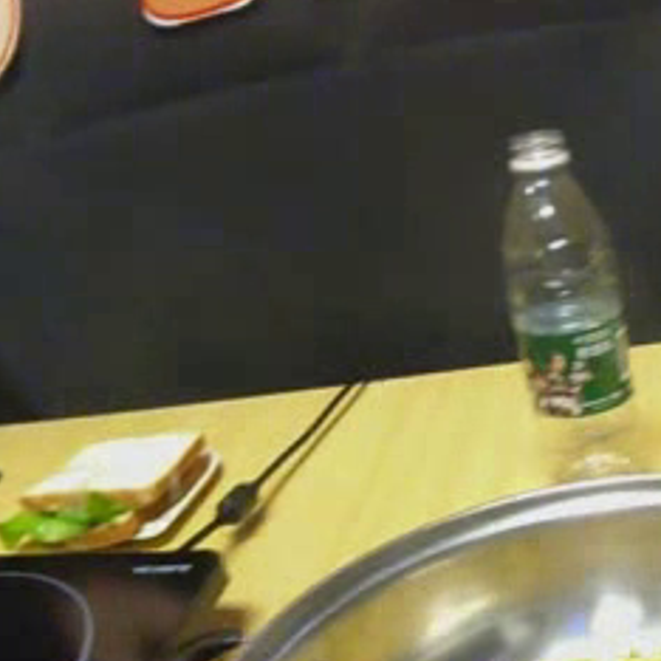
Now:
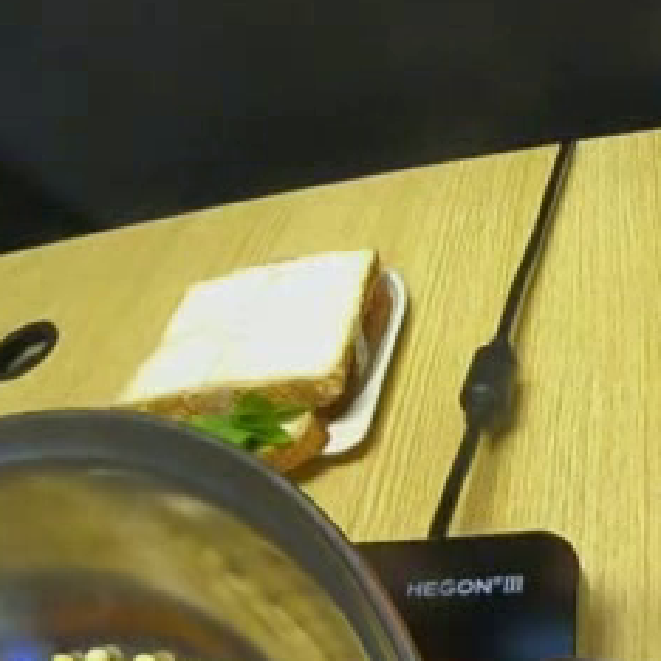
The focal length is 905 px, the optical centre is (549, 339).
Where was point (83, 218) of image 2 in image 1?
[32, 413]
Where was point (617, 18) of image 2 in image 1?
[405, 284]
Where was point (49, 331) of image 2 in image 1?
out of view
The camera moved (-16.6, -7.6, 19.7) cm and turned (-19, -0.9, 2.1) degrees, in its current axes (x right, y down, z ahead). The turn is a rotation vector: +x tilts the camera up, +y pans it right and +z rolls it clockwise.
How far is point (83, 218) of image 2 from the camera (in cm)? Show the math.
Match in image 1: (32, 413)
Lens distortion: too large to triangulate
Depth by eye ≈ 65.0 cm
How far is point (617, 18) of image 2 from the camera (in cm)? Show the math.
Match in image 1: (405, 284)
Lens distortion: too large to triangulate
Depth by eye ≈ 54.2 cm
